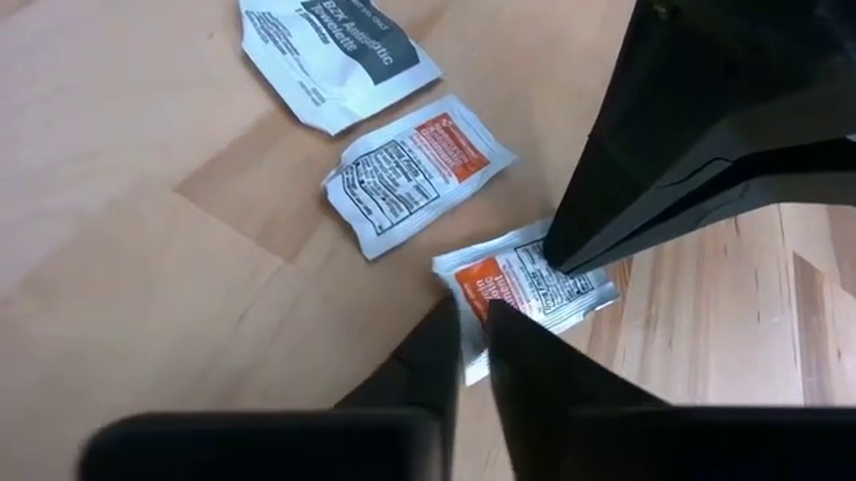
How wide is the orange-labelled packet, for grasping purposes? Roughly is fine. Something like 3 centimetres.
What is the Euclidean distance between the orange-labelled packet at (417, 170) and the dark-banded white packet at (335, 54)? Roughly is fine. 4 centimetres
How far away from the viewer does the dark-banded white packet sit? Roughly is fine. 13 centimetres, roughly.
